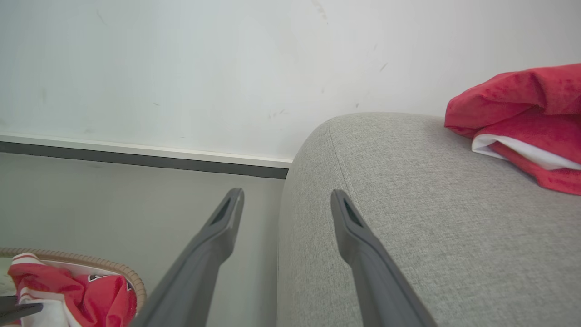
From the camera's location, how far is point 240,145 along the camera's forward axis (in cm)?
61.0

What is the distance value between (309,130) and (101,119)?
53.3cm

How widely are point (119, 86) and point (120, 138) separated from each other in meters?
0.150

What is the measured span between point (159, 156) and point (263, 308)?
1.618 ft

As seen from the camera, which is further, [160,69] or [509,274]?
[160,69]

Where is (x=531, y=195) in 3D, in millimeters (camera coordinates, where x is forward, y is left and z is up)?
(162, -190, -11)

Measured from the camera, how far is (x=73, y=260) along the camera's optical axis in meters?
0.276

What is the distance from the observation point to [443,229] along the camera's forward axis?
0.476ft

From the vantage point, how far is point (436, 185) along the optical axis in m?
0.174

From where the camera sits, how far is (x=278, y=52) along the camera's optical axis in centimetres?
46.1

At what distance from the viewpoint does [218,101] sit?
0.530 m

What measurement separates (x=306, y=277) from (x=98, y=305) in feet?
0.886

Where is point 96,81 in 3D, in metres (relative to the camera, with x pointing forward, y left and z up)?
(0.489, 0.445, 0.227)

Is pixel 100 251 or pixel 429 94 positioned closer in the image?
pixel 100 251

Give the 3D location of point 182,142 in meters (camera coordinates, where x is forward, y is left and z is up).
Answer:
(0.601, 0.292, 0.104)

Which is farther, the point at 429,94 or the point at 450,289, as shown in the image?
the point at 429,94

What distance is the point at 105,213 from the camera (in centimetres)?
50.2

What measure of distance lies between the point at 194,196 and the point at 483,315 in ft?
1.948

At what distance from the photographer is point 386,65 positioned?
1.578 ft

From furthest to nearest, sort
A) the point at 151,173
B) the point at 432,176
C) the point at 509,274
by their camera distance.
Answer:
the point at 151,173 > the point at 432,176 > the point at 509,274

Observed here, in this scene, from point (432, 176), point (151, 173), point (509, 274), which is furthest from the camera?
point (151, 173)

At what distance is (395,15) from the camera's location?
41.9cm

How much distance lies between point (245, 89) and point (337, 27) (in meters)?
0.231
